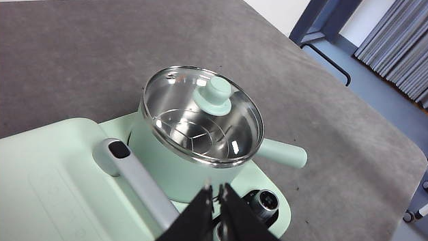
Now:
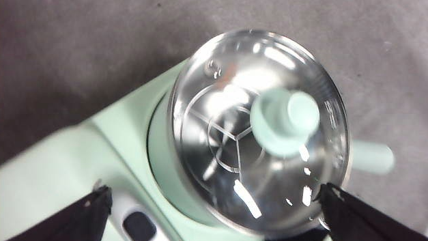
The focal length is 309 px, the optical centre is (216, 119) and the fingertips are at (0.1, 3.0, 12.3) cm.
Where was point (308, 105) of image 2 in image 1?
[224, 83]
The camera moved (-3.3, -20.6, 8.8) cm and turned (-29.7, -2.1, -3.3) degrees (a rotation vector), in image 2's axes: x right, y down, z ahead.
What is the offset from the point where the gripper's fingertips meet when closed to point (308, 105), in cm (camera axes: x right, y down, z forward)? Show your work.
Same point in image 1: (224, 83)
Lens distortion: small
With the camera's turn undone = (224, 83) rotated by (29.7, 2.1, 3.3) degrees = (247, -107)
Parallax in y = -107 - 105 = -212 px
Pixels from centre = -107 - 119 = -226 px
Depth = (focal length · move down - pixels from centre · move ahead) / parallax = (309 · (-20.6) - (-226) · 8.8) / (-212) = (-6365.4 - (-1988.8)) / (-212) = -4376.6 / (-212) = 20.6 cm
Right of the camera = (x - centre x) · depth / focal length = (308 - 216) · 20.6 / 309 = 6.1 cm
Down from the camera = (y - centre y) · depth / focal length = (105 - 119) · 20.6 / 309 = -0.9 cm
Offset = (right, down, depth) - fingertips = (6.1, -0.9, 20.6) - (0.1, 3.0, 12.3) = (6.0, -3.9, 8.3) cm
Between the fingers? no
